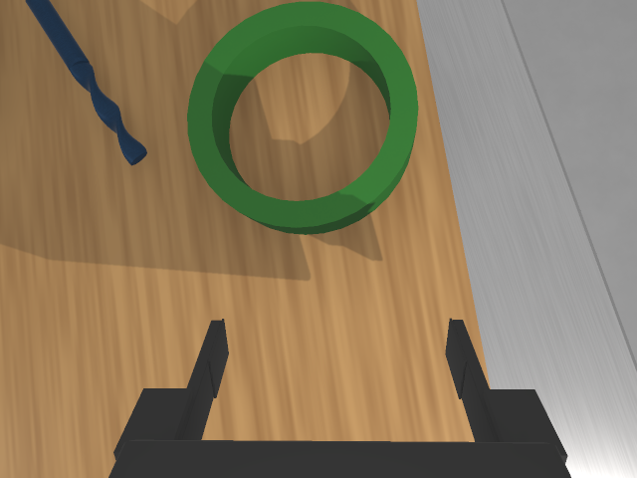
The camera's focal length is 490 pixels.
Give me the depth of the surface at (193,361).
It's roughly 22.3 centimetres from the lens.
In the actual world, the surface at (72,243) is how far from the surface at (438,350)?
That's roughly 17.9 centimetres.
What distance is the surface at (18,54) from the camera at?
That's 25.3 centimetres.
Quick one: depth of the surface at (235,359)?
Depth: 22.0 centimetres.
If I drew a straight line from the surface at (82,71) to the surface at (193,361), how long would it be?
They're about 15.1 centimetres apart.
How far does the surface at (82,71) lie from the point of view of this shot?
About 23.9 centimetres from the camera.
